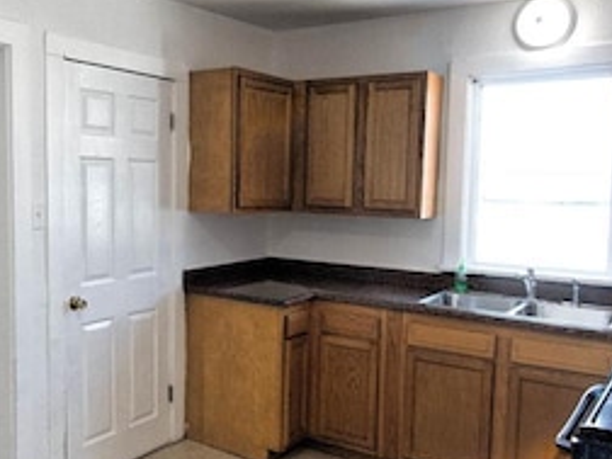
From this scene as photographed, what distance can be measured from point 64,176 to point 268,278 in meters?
1.71

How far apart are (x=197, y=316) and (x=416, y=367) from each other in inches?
45.0

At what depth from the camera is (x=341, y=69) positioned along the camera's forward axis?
424 centimetres

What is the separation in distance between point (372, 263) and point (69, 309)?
74.3 inches

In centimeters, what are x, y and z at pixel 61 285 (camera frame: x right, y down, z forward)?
(-111, 25, 297)

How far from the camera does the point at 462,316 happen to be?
3.39 metres

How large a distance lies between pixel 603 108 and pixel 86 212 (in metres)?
2.54

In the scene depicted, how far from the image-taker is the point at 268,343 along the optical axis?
139 inches

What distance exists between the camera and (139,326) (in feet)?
11.4

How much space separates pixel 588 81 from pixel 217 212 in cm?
193

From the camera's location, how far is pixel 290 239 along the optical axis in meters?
4.48

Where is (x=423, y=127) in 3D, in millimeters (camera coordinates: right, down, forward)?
(564, -529, 3783)

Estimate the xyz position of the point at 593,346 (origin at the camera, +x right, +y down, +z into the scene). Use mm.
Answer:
(1134, 481, 3169)

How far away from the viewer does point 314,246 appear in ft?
14.5

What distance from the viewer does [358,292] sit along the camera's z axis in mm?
3818

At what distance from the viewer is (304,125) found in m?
4.05

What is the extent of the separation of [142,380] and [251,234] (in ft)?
4.01

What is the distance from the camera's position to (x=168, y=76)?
139 inches
